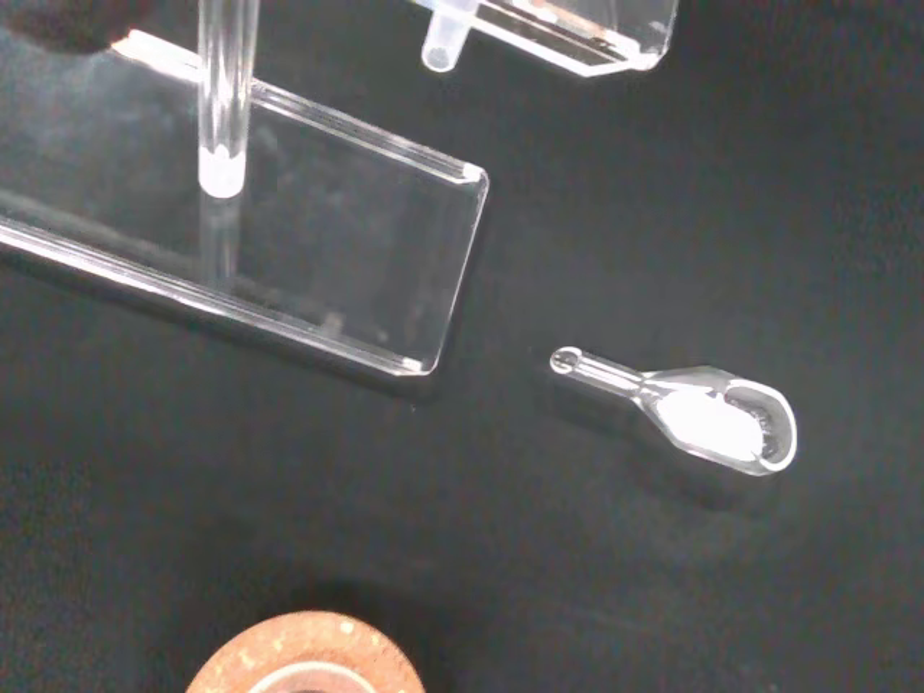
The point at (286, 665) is 1.1 inches above the work surface.
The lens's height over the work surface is 12.5 inches.
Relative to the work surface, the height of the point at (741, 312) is 0.0 inches.
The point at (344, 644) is 1.1 inches above the work surface.
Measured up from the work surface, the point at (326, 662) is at 1.1 inches.
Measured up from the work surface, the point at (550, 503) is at 0.0 inches.
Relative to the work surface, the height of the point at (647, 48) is 7.2 inches.
